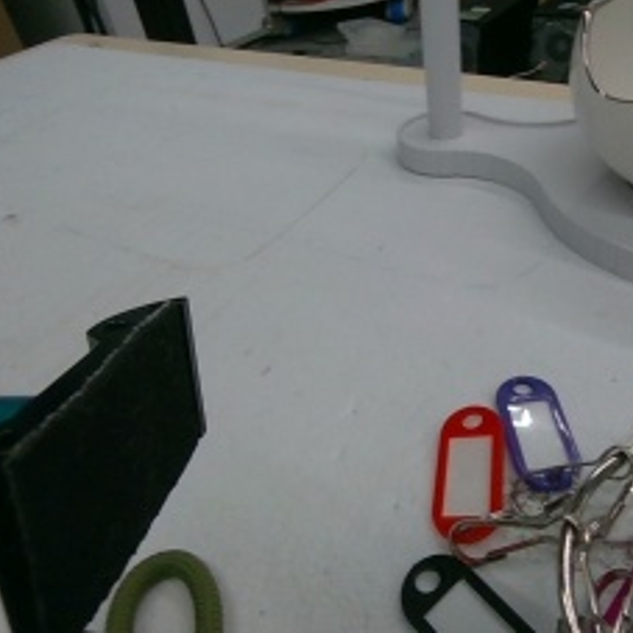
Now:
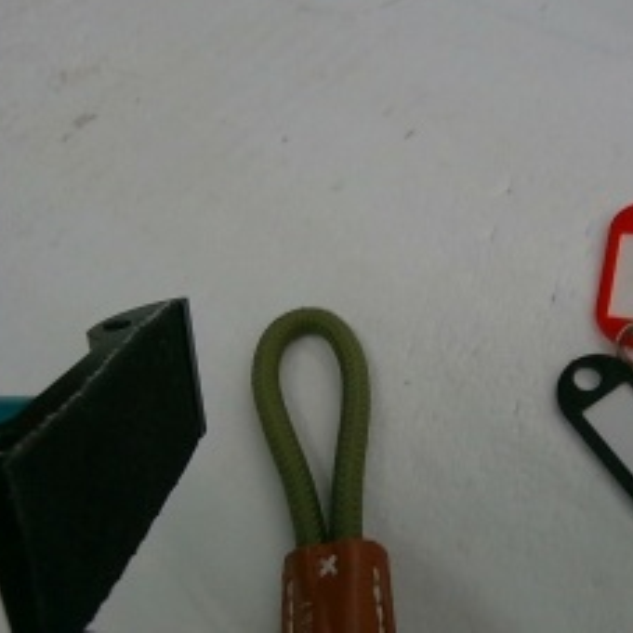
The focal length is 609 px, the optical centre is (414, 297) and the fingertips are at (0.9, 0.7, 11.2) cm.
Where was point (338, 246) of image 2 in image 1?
[199, 484]
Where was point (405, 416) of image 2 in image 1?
out of view
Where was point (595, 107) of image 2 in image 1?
[424, 328]
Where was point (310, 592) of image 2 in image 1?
out of view
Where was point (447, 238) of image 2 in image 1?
[300, 463]
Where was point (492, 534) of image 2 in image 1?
out of view
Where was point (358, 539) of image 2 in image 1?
out of view
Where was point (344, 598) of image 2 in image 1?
out of view
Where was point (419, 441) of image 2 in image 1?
out of view
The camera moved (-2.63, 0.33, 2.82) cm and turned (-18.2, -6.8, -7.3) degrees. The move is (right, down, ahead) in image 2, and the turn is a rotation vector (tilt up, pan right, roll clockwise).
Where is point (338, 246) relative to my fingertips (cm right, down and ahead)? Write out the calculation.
Same point in image 1: (199, 484)
Lens distortion: small
Without the rotation = (199, 484) rotated by (18.2, 6.8, 7.3) degrees = (276, 260)
Parallax in x = 276 - 338 = -62 px
Pixels from centre = 276 - 414 = -138 px
Depth = (focal length * move right - pixels from centre * move ahead) / parallax = (609 * (-2.63) - (-138) * 2.82) / (-62) = (-1601.67 - (-389.16)) / (-62) = -1212.51 / (-62) = 19.6 cm
Right of the camera = (x - centre x) * depth / focal length = (338 - 414) * 19.6 / 609 = -2.4 cm
Down from the camera = (y - centre y) * depth / focal length = (246 - 297) * 19.6 / 609 = -1.6 cm
From the fingertips = (right, down, depth) - fingertips = (-2.4, -1.6, 19.6) - (0.9, 0.7, 11.2) = (-3.3, -2.3, 8.4) cm
Between the fingers? no
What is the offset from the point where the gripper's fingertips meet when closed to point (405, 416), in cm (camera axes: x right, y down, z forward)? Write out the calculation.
Same point in image 1: out of view, so can't triangulate
Depth ~ 15.7 cm
Right of the camera = (x - centre x) * depth / focal length = (405 - 414) * 15.7 / 609 = -0.2 cm
Down from the camera = (y - centre y) * depth / focal length = (416 - 297) * 15.7 / 609 = 3.1 cm
From the fingertips = (right, down, depth) - fingertips = (-0.2, 3.1, 15.7) - (0.9, 0.7, 11.2) = (-1.1, 2.4, 4.5) cm
Between the fingers? no
